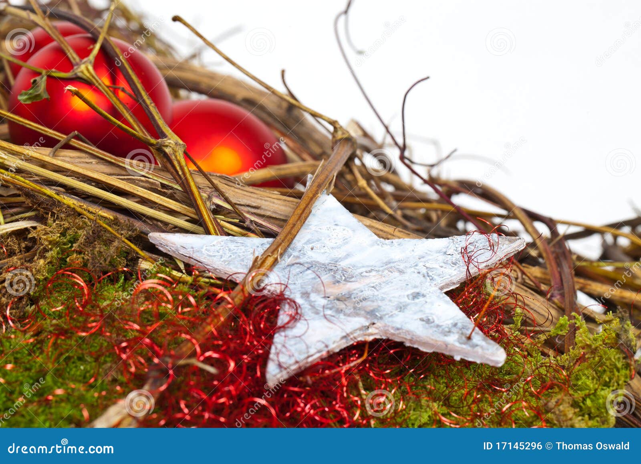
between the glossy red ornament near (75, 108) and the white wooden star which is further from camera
The glossy red ornament.

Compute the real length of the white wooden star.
close to 3.3 inches

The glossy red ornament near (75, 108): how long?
I'd put the glossy red ornament near (75, 108) at 1.7 inches.

